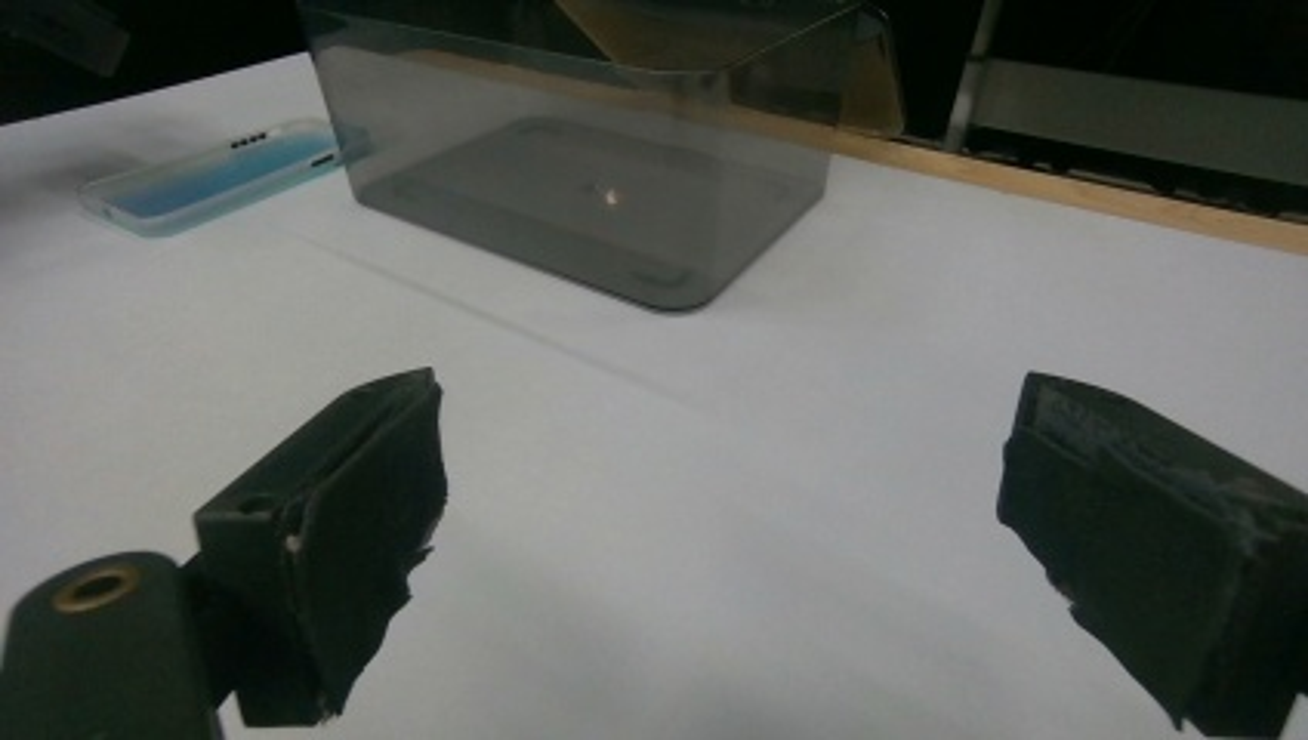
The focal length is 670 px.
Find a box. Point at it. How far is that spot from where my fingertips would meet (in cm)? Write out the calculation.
Where the fingertips would meet: at (705, 420), depth ≈ 11.2 cm
Box: at (593, 134), depth ≈ 25.1 cm
Forward = object depth - fingertip depth = 25.1 - 11.2 = 13.9 cm
Right of the fingertips ≈ -3.1 cm
Down from the fingertips ≈ -9.7 cm
Distance = √(forward² + right² + down²) = √(13.9² + (-3.1)² + (-9.7)²) = 17.2 cm
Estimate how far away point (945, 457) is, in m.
0.22
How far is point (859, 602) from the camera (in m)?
0.18
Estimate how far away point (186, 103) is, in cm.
49.8
